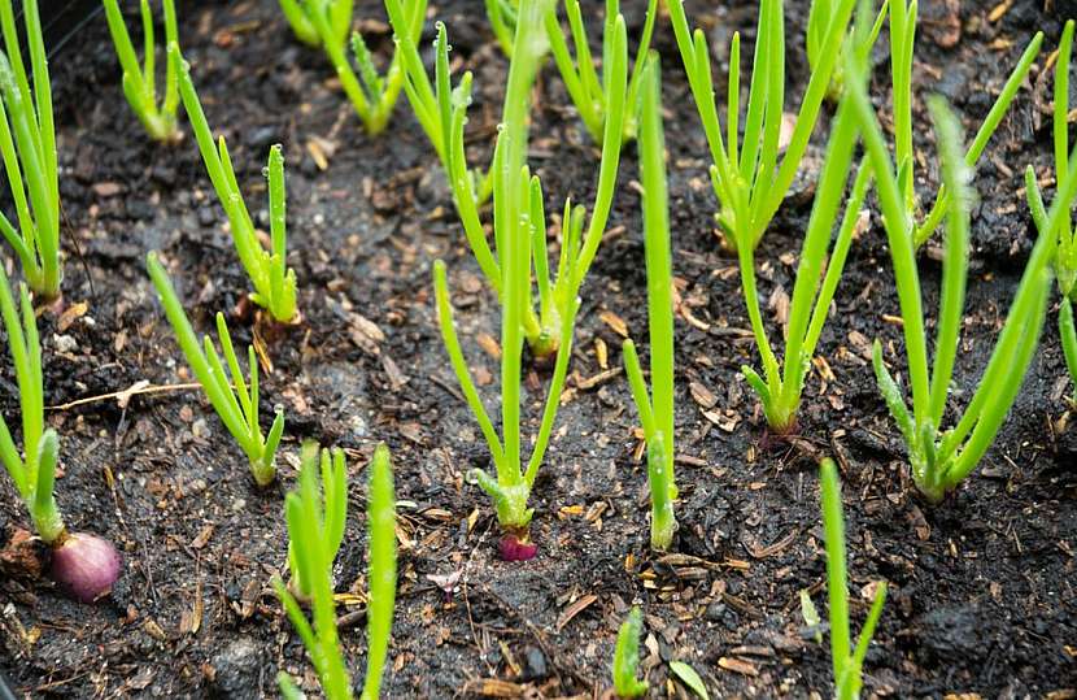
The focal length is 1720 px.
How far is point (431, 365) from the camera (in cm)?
63.1
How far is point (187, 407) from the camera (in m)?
0.61
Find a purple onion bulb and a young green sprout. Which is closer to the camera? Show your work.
Purple onion bulb: pixel (84, 566), depth ≈ 54.9 cm
Young green sprout: pixel (658, 318), depth ≈ 48.2 cm
Comparison: 48.2 < 54.9
Closer: young green sprout
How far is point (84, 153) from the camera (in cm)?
69.9
